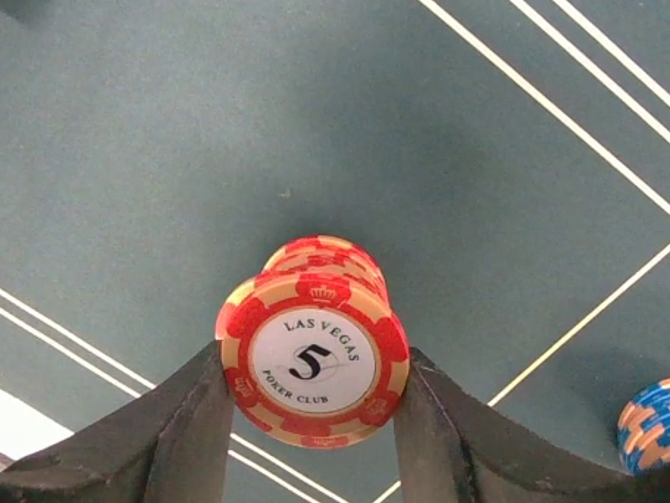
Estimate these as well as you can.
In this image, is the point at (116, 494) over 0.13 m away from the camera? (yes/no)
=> No
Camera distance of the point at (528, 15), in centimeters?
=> 14.5 cm
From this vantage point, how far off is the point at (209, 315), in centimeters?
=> 18.8 cm
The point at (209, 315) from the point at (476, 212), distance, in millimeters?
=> 90 mm
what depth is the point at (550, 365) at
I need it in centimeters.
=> 18.5 cm
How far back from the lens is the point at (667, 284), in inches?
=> 6.7 in
